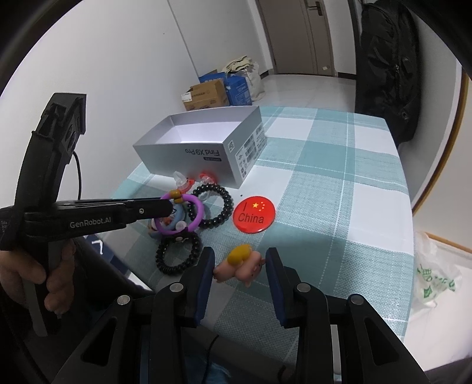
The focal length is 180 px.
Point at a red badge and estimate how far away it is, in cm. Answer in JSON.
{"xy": [254, 214], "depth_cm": 17.5}
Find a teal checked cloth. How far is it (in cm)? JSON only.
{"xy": [330, 171], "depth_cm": 19.3}
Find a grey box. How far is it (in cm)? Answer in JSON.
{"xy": [195, 133], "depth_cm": 30.2}
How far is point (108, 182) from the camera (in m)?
0.836
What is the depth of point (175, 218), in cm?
18.7
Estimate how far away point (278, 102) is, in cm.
134.3
